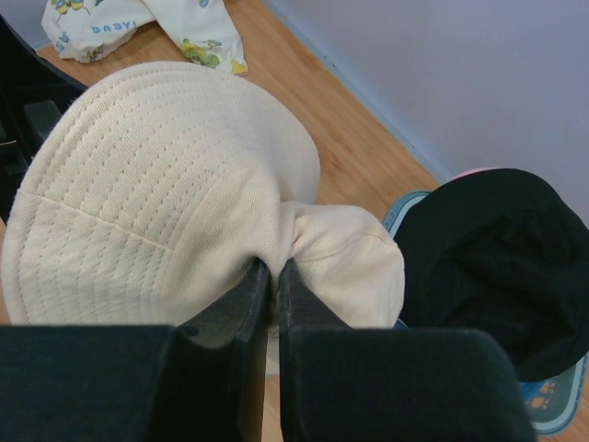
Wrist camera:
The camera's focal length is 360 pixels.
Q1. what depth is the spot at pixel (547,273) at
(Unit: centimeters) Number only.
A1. 34.7

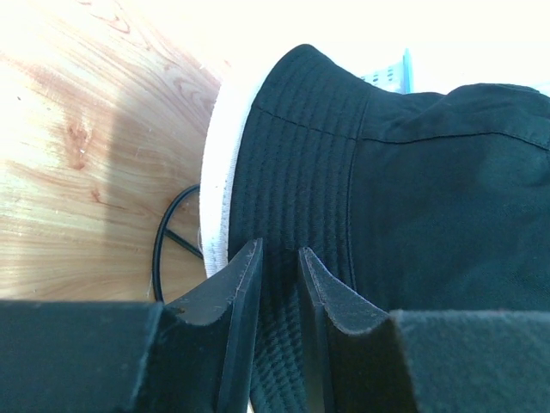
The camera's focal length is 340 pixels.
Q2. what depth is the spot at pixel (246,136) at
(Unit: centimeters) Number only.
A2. 15.2

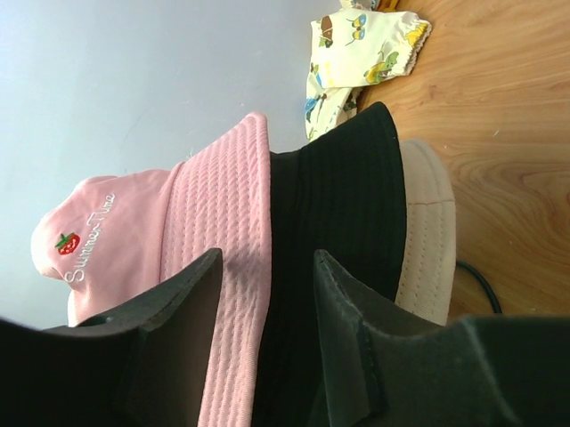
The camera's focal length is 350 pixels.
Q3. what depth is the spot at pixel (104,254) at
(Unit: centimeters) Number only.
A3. 16.4

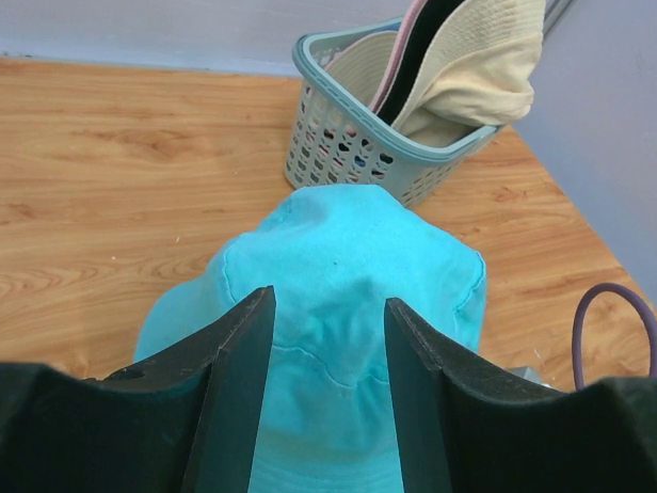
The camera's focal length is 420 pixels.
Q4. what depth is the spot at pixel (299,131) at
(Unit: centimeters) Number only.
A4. 46.7

